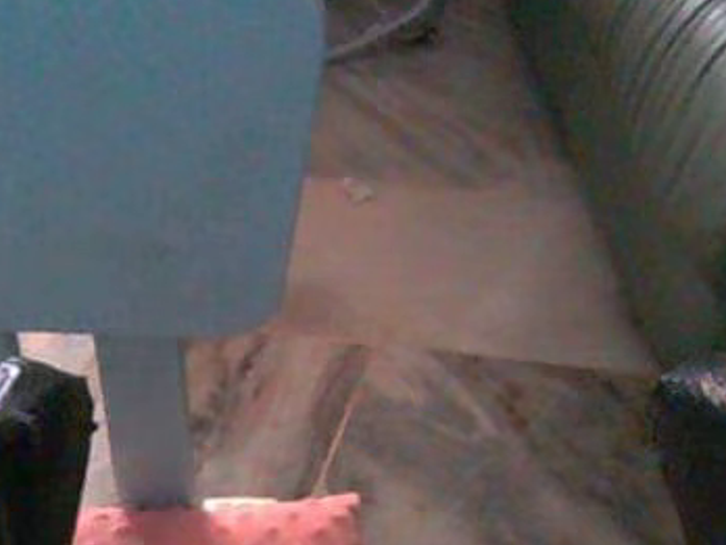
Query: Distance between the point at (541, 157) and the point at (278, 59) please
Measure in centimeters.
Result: Roughly 95.9 centimeters.
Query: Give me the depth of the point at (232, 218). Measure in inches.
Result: Roughly 15.0 inches.
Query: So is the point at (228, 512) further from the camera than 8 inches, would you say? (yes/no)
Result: Yes.
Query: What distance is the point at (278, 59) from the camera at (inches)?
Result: Roughly 13.7 inches.
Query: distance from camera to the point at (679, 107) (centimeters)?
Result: Roughly 79.4 centimeters.
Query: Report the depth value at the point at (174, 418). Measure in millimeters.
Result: Roughly 449 millimeters.
